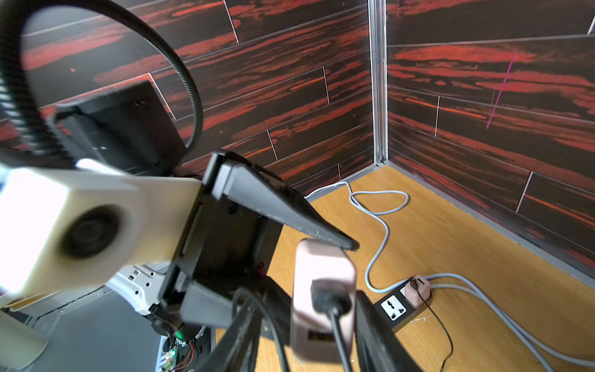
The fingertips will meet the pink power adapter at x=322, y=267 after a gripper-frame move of 0.8 cm right, 1.9 cm up and 0.2 cm forward.
